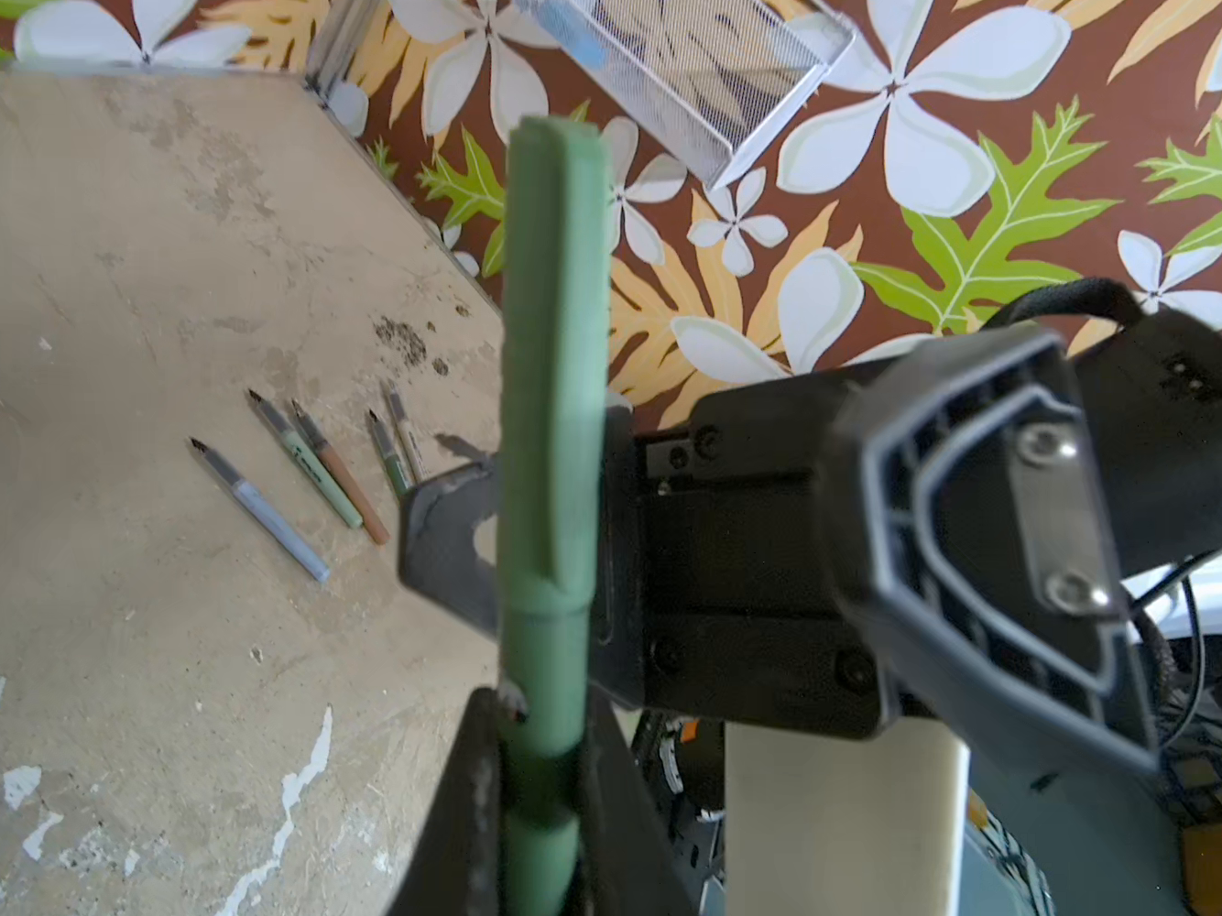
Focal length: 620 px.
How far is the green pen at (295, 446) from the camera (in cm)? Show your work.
Actual span ≈ 12.0 cm
Opposite edges: (253, 391), (357, 526)
Span in pixels = sqrt((357 - 253)^2 + (526 - 391)^2) = 170 px
Depth = focal length * actual span / span in pixels = 620 * 12.0 / 170 = 43.8 cm
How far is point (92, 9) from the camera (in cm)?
53.4
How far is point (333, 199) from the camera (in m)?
0.651
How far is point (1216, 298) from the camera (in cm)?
48.8
